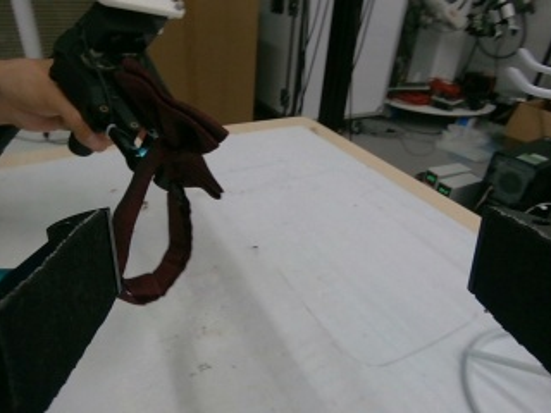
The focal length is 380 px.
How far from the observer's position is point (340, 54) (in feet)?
4.62

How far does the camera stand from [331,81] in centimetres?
147.6

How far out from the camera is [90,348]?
10.74 inches

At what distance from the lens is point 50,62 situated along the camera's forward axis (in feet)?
0.90

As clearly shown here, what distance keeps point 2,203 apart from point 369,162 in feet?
1.75

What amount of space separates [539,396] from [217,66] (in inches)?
77.82

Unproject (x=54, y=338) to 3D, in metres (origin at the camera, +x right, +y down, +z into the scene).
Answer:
(-0.039, 0.023, 0.063)

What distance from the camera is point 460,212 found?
51.1 centimetres

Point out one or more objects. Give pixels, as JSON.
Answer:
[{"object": "bow tie", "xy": [164, 172]}]

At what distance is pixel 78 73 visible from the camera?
0.810 feet

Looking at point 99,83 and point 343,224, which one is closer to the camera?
point 99,83

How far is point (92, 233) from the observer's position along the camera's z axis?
7.8 cm

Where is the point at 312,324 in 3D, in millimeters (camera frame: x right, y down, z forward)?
(30, 97, 311)

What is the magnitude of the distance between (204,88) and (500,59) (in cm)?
249.6

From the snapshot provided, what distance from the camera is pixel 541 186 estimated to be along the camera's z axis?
1459 mm

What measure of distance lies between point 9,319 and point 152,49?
200.0 centimetres

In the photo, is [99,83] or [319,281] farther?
[319,281]

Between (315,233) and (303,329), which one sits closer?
(303,329)
